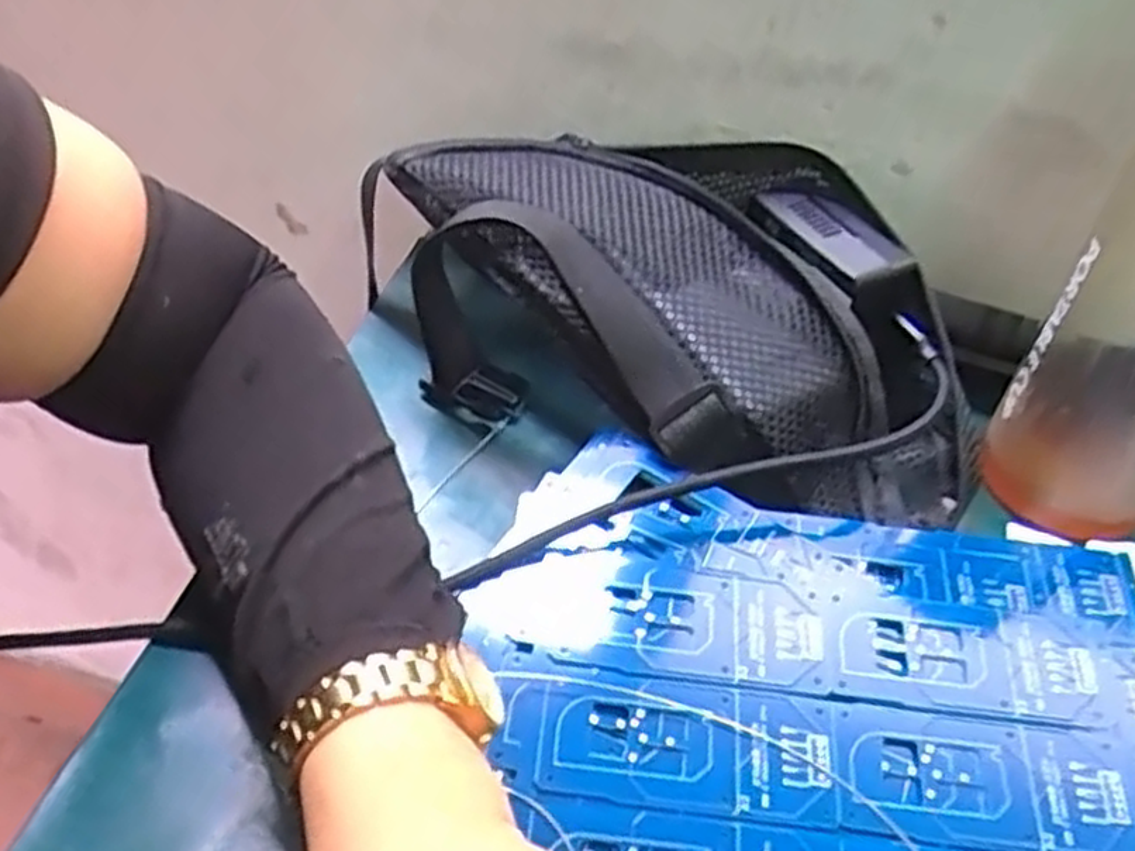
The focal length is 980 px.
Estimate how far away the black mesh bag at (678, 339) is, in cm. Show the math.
Opposite edges: (368, 304), (942, 332)
Physical span ≈ 24.0 cm
Span in the image = √((942 − 368)² + (332 − 304)²) = 575 px
Distance from the camera = focal length × physical span ÷ span in the image = 980 × 24.0 ÷ 575 = 40.9 cm
